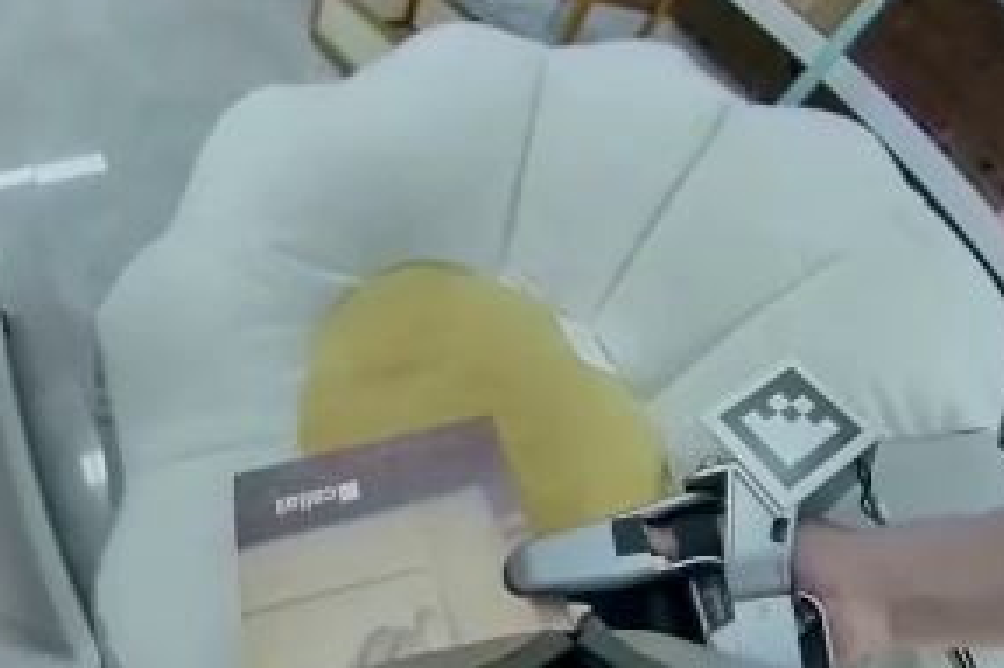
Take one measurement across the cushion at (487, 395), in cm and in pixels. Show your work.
Real size ≈ 37.1 cm
Edges: (313, 336), (664, 456)
Size in pixels = √((664 - 313)² + (456 - 336)²) = 371 px
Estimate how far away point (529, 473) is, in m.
0.439
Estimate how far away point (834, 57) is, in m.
0.699
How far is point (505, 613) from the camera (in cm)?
24.8
